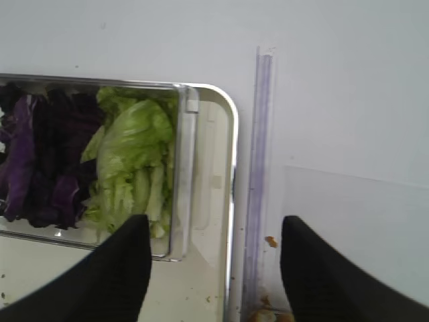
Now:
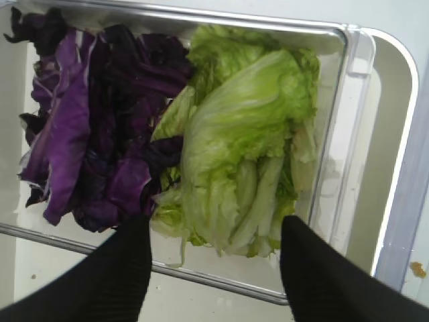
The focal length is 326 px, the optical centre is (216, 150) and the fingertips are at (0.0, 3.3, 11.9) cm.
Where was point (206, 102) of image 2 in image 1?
[106, 133]
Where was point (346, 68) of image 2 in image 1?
[182, 108]
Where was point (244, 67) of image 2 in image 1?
[125, 111]
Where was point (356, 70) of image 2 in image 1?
[190, 109]
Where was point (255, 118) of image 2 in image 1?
[134, 141]
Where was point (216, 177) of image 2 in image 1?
[117, 181]
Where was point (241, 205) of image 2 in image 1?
[138, 201]
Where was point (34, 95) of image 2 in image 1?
[1, 138]
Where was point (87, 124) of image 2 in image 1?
[33, 154]
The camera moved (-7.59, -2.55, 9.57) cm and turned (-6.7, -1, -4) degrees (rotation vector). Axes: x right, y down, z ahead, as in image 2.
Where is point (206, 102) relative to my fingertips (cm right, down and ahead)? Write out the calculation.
Match in image 1: (106, 133)
Lens distortion: small
With the camera's turn undone = (106, 133) rotated by (6.7, 1, 4) degrees = (114, 87)
Disparity in x = 114 - 206 = -92 px
Pixels from centre = 114 - 216 = -102 px
Depth = (focal length · move right - pixels from centre · move ahead) / disparity = (326 · (-7.59) - (-102) · 9.57) / (-92) = (-2474.34 - (-976.14)) / (-92) = -1498.2 / (-92) = 16.3 cm
Right of the camera = (x - centre x) · depth / focal length = (206 - 216) · 16.3 / 326 = -0.5 cm
Down from the camera = (y - centre y) · depth / focal length = (102 - 150) · 16.3 / 326 = -2.4 cm
Offset = (right, down, depth) - fingertips = (-0.5, -2.4, 16.3) - (0.0, 3.3, 11.9) = (-0.5, -5.7, 4.4) cm
If I closed now, would that point be between the fingertips? no
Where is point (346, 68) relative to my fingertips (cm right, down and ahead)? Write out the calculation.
Match in image 1: (182, 108)
Lens distortion: small
With the camera's turn undone = (182, 108) rotated by (6.7, 1, 4) degrees = (191, 66)
Disparity in x = 191 - 346 = -155 px
Pixels from centre = 191 - 216 = -25 px
Depth = (focal length · move right - pixels from centre · move ahead) / disparity = (326 · (-7.59) - (-25) · 9.57) / (-155) = (-2474.34 - (-239.25)) / (-155) = -2235.09 / (-155) = 14.4 cm
Right of the camera = (x - centre x) · depth / focal length = (346 - 216) · 14.4 / 326 = 5.7 cm
Down from the camera = (y - centre y) · depth / focal length = (68 - 150) · 14.4 / 326 = -3.6 cm
Offset = (right, down, depth) - fingertips = (5.7, -3.6, 14.4) - (0.0, 3.3, 11.9) = (5.7, -6.9, 2.5) cm
If I closed now, would that point be between the fingertips? no
